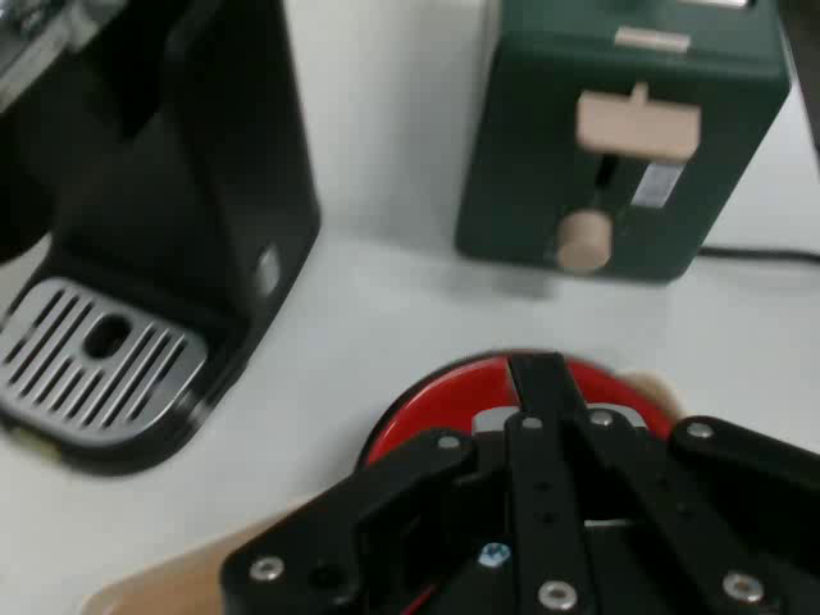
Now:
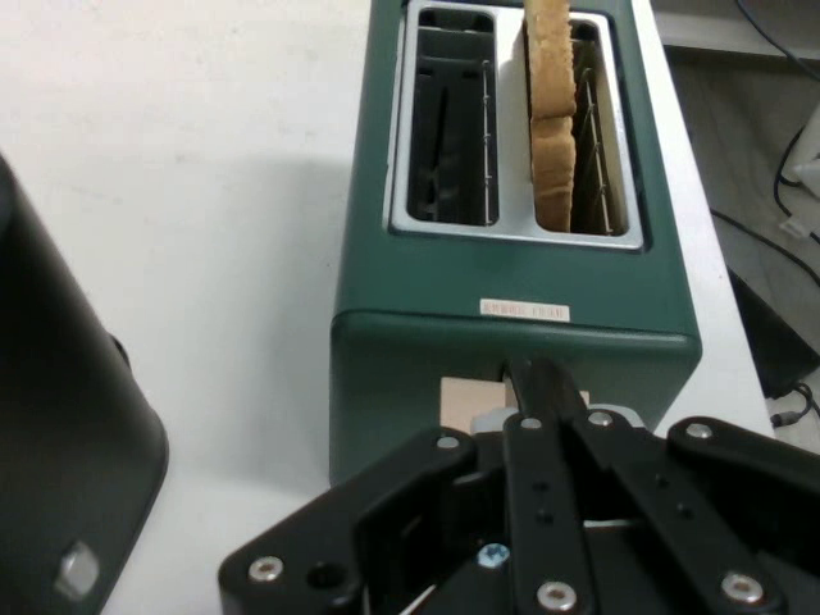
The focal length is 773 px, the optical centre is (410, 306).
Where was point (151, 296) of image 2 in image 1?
hidden
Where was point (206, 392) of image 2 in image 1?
[349, 177]
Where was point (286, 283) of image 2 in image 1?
[413, 100]
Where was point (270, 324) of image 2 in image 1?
[401, 130]
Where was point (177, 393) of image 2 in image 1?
[325, 176]
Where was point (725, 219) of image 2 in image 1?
hidden
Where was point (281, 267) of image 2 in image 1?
[408, 86]
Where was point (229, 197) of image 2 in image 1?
[363, 29]
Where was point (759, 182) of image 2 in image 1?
out of view
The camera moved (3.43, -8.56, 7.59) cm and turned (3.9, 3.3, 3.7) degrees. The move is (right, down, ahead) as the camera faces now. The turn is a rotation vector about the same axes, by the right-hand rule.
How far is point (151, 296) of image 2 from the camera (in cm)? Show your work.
In image 1: hidden, so can't triangulate
Estimated depth ~ 42.1 cm
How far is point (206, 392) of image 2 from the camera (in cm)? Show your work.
In image 1: (349, 177)
Lens distortion: small
Corrected for the turn = (349, 177) rotated by (-3.9, -3.3, -3.7) degrees = (298, 235)
Disparity in y = 235 - 392 = -157 px
Pixels from centre = 235 - 306 = -71 px
Depth = (focal length * move down - pixels from centre * move ahead) / disparity = (773 * (-8.56) - (-71) * 7.59) / (-157) = (-6616.88 - (-538.89)) / (-157) = -6077.99 / (-157) = 38.7 cm
